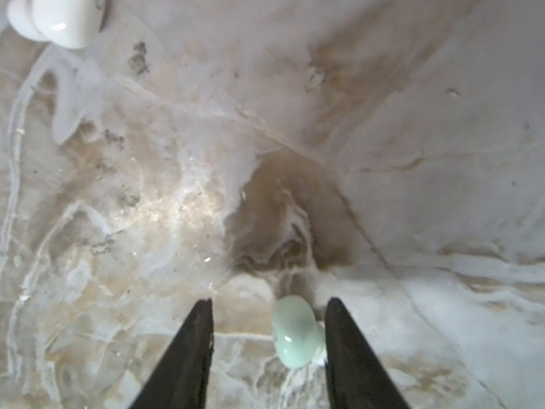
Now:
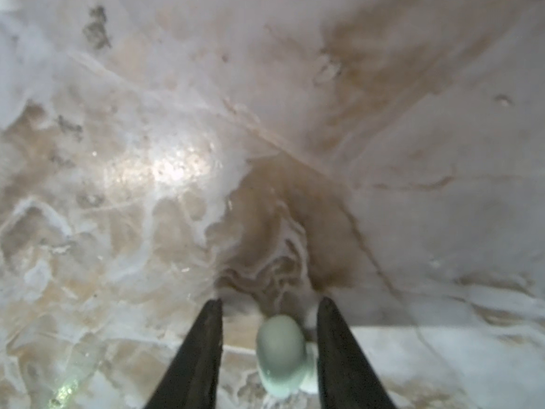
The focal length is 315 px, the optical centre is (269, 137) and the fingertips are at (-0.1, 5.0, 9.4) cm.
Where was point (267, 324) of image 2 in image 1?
[279, 306]
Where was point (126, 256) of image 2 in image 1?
[157, 250]
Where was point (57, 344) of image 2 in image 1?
[92, 345]
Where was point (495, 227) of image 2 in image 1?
[464, 199]
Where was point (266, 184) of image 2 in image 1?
[272, 175]
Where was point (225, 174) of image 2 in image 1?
[239, 169]
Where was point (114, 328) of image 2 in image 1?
[144, 324]
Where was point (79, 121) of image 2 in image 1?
[122, 133]
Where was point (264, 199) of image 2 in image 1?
[272, 188]
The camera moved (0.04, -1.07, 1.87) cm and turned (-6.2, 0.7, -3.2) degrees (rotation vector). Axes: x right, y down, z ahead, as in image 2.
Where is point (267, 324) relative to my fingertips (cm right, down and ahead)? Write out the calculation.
In image 1: (279, 306)
Lens distortion: small
Without the rotation = (279, 306) rotated by (6.2, -0.7, 3.2) degrees = (267, 265)
Disparity in y = 265 − 324 = -59 px
Pixels from centre = 265 − 137 = 128 px
Depth = (focal length × move down − pixels from centre × move ahead) ÷ disparity = (315 × (-1.07) − 128 × 1.87) ÷ (-59) = (-337.05 − 239.36) ÷ (-59) = -576.41 ÷ (-59) = 9.8 cm
Right of the camera ≈ -0.1 cm
Down from the camera ≈ 5.4 cm
Offset = (right, down, depth) − fingertips = (-0.1, 5.4, 9.8) − (-0.1, 5.0, 9.4) = (0.0, 0.4, 0.4) cm
Is that point where the fingertips would close? yes
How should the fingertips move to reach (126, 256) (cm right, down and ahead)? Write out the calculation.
In image 1: (157, 250)
Lens distortion: small
Without the rotation = (157, 250) rotated by (6.2, -0.7, 3.2) degrees = (151, 207)
Disparity in y = 207 − 256 = -49 px
Pixels from centre = 207 − 137 = 70 px
Depth = (focal length × move down − pixels from centre × move ahead) ÷ disparity = (315 × (-1.07) − 70 × 1.87) ÷ (-49) = (-337.05 − 130.9) ÷ (-49) = -467.95 ÷ (-49) = 9.5 cm
Right of the camera ≈ -4.3 cm
Down from the camera ≈ 3.4 cm
Offset = (right, down, depth) − fingertips = (-4.3, 3.4, 9.5) − (-0.1, 5.0, 9.4) = (-4.2, -1.6, 0.1) cm
Is that point where the fingertips would close? maybe
